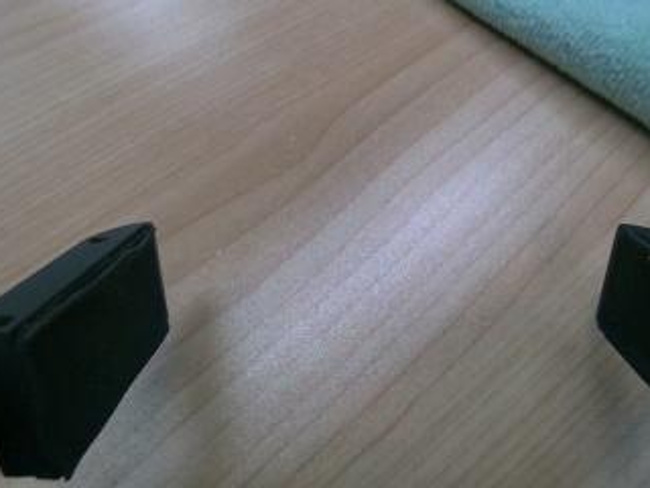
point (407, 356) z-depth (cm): 10.1
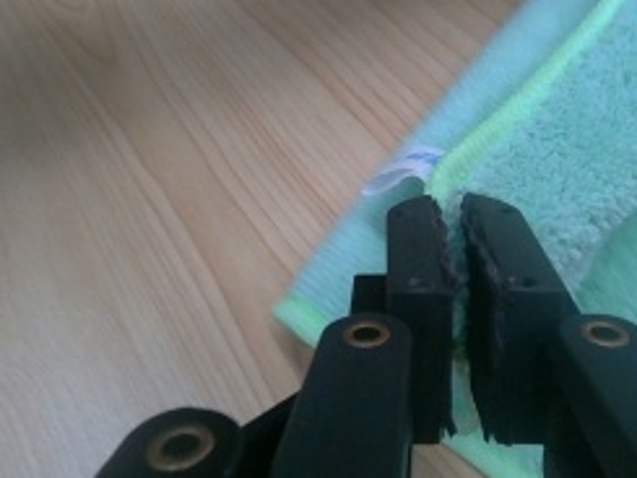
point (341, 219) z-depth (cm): 17.6
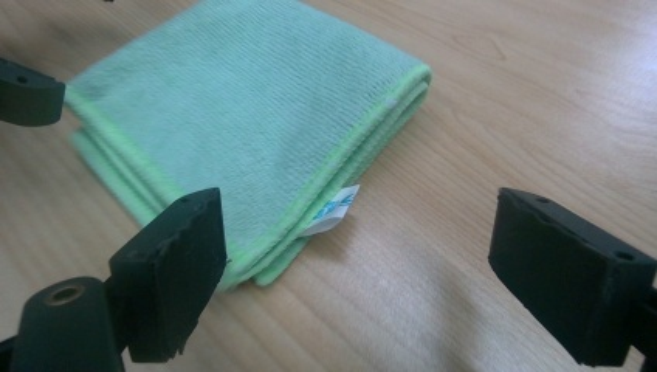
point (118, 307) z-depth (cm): 6.0
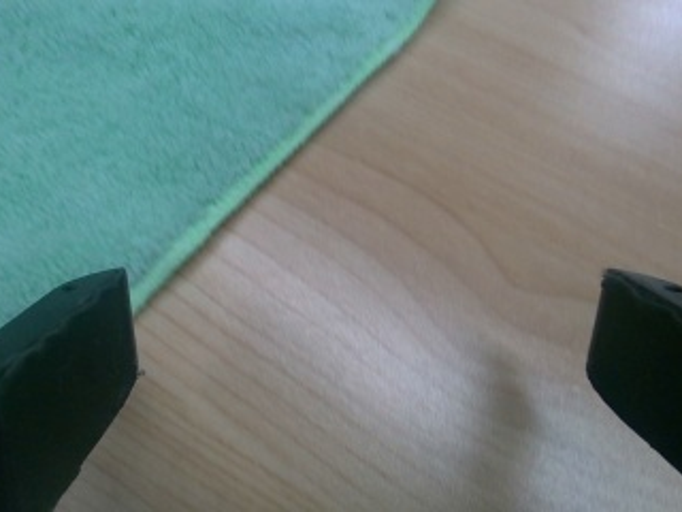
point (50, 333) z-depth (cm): 6.2
